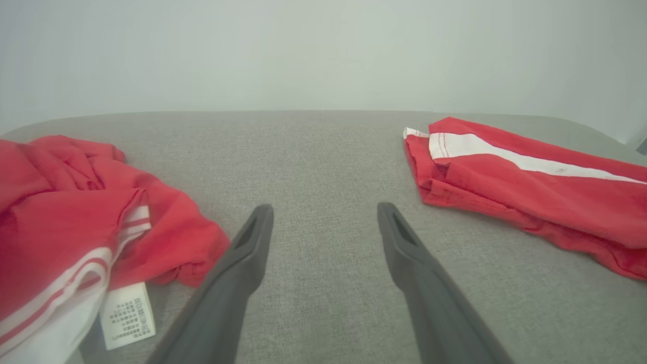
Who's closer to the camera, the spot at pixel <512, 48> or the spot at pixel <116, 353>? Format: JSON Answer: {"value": "spot at pixel <116, 353>"}
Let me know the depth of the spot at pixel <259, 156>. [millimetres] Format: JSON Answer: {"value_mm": 288}
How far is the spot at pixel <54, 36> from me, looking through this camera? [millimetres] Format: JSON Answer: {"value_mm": 441}
